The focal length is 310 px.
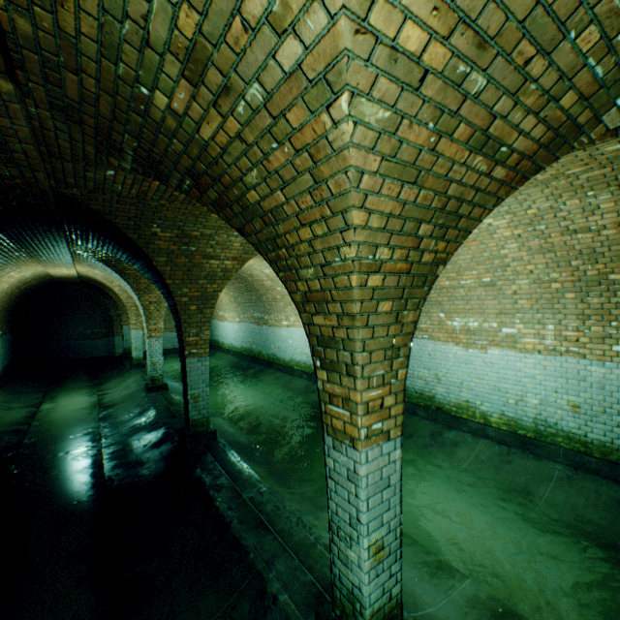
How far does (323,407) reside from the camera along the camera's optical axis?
2.57 metres

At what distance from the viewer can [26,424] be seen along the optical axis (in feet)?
29.1

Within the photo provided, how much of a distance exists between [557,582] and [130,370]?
15341 mm

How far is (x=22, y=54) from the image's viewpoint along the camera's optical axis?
1758 mm

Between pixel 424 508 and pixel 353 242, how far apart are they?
505cm

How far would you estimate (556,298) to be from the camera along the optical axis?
5246mm

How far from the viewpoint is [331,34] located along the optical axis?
1116mm

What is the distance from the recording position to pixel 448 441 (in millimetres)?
6594

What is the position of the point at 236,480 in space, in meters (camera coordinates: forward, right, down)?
(5.09, -1.20, 2.81)

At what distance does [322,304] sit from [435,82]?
4.67 ft

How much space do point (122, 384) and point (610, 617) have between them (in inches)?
562

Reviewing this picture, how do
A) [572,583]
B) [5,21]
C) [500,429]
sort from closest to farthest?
[5,21], [572,583], [500,429]

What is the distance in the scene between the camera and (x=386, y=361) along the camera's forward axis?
2.31 m

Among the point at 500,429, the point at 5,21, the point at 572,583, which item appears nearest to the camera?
the point at 5,21

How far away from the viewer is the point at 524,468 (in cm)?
546

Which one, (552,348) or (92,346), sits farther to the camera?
(92,346)

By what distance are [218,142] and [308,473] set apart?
5723mm

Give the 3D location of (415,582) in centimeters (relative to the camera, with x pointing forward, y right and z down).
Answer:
(348, 118, 307)

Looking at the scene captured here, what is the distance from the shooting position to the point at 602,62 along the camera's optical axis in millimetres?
1643

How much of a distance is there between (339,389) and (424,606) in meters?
2.69

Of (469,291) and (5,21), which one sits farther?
(469,291)

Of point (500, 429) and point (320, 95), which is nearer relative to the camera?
point (320, 95)

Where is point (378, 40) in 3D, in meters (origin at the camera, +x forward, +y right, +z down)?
(1.16, 0.25, -1.01)
